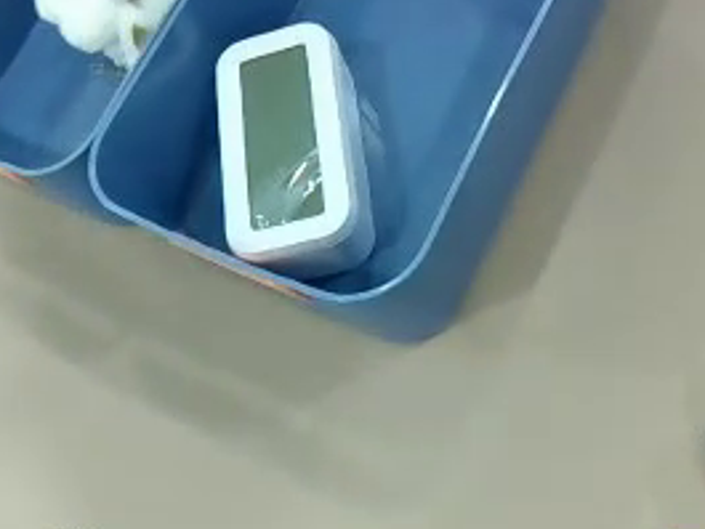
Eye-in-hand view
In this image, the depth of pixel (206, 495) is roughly 50.9 centimetres.
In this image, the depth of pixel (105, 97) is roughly 62.3 centimetres.
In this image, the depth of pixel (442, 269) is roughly 44.4 centimetres.
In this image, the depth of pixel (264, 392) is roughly 52.1 centimetres.
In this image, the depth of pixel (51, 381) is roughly 56.7 centimetres.
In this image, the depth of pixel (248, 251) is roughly 48.7 centimetres.
